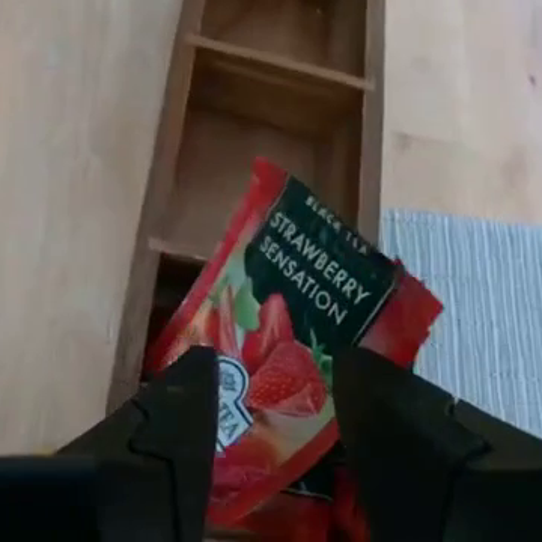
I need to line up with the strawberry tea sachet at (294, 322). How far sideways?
Right by 0.6 cm
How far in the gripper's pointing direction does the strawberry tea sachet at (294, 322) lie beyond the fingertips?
About 1.4 cm
